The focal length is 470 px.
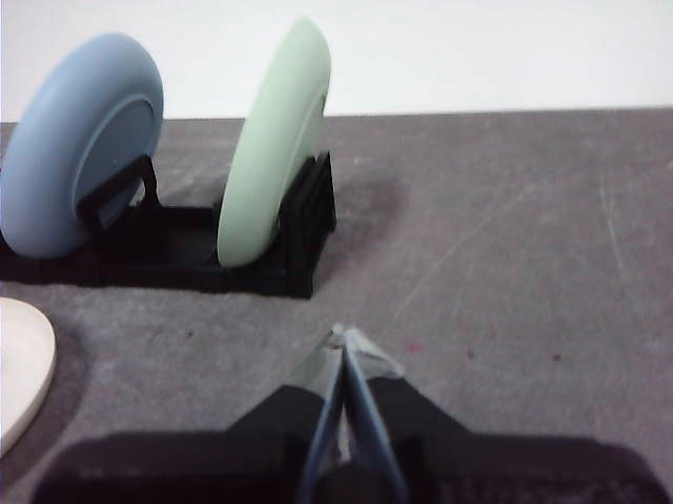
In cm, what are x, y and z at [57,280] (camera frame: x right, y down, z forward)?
(-24.5, 2.6, 40.6)

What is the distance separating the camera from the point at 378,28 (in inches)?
27.14

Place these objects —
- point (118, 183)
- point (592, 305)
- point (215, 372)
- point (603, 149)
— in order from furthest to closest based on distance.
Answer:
point (603, 149)
point (118, 183)
point (592, 305)
point (215, 372)

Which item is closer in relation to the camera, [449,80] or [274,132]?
[274,132]

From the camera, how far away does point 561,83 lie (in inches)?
27.37

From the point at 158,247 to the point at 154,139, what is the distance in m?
0.10

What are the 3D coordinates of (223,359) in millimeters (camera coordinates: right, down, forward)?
(-82, 74, 321)

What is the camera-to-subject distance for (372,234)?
1.461 ft

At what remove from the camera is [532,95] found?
710mm

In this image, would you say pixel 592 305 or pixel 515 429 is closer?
pixel 515 429

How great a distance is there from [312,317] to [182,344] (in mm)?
94

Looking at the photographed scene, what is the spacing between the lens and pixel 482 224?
0.45 m

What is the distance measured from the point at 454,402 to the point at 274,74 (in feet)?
0.73

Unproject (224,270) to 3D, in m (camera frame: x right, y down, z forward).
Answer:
(-0.094, 0.015, 0.371)

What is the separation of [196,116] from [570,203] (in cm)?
60.2

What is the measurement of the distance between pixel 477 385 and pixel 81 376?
256 millimetres

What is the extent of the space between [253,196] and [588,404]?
231 mm

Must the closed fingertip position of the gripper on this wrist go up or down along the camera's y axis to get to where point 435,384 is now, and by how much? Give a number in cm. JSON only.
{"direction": "down", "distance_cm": 5.6}

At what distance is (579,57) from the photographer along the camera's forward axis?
67.4 cm

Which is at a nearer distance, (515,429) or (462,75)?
(515,429)

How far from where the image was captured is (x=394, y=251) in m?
0.42

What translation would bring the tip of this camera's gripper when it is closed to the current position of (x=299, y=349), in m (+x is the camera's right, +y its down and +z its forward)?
(-0.031, 0.042, 0.190)

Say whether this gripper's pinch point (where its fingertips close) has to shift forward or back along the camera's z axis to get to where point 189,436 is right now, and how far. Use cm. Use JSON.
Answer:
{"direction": "back", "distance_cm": 7.6}

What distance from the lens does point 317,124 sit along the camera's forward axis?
0.38m

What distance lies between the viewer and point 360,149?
24.68 inches

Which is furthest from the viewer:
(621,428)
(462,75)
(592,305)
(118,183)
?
(462,75)

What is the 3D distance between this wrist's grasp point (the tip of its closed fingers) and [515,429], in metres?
0.17
